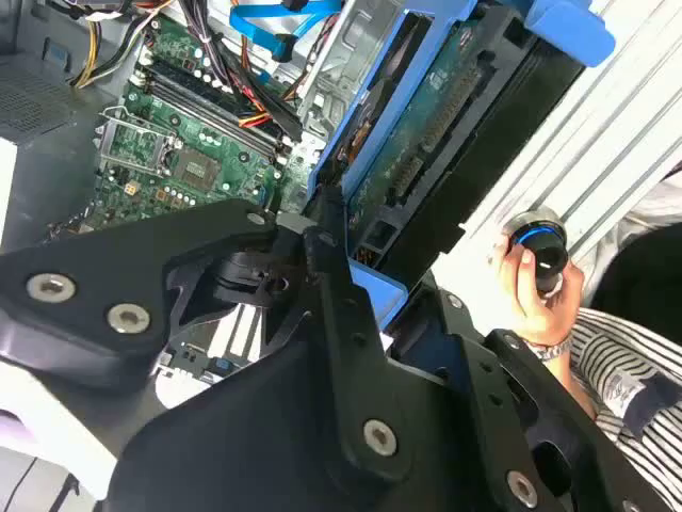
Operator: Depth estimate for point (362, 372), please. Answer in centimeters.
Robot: 7.3 cm
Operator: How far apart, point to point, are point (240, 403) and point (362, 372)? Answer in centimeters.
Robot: 2.1 cm
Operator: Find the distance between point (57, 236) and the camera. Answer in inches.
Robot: 17.1 in
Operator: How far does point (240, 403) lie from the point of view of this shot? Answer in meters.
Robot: 0.066 m
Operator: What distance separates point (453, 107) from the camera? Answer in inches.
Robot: 4.2 in
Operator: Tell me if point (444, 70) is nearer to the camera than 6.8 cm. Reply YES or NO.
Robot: NO
